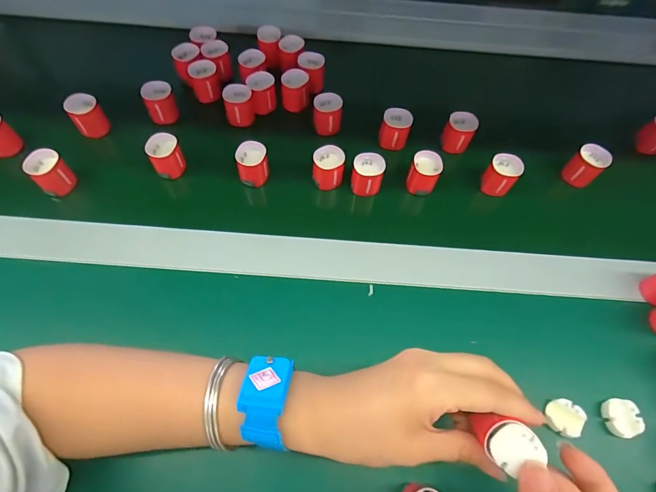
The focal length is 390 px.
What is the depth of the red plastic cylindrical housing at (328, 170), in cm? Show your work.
Edge pixels: (328, 144), (328, 191)
Real size ≈ 4.6 cm
Apparent size = 191 − 144 = 47 px
Depth = focal length × real size ÷ apparent size = 390 × 4.6 ÷ 47 = 38.2 cm
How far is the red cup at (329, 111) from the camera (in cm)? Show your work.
Edge pixels: (327, 92), (327, 136)
Real size ≈ 4.9 cm
Apparent size = 136 − 92 = 44 px
Depth = focal length × real size ÷ apparent size = 390 × 4.9 ÷ 44 = 43.4 cm
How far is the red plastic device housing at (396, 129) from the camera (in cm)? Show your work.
Edge pixels: (401, 108), (389, 150)
Real size ≈ 4.8 cm
Apparent size = √((401 − 389)² + (150 − 108)²) = 44 px
Depth = focal length × real size ÷ apparent size = 390 × 4.8 ÷ 44 = 42.5 cm
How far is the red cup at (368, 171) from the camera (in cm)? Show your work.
Edge pixels: (368, 152), (368, 197)
Real size ≈ 4.5 cm
Apparent size = 197 − 152 = 45 px
Depth = focal length × real size ÷ apparent size = 390 × 4.5 ÷ 45 = 39.0 cm
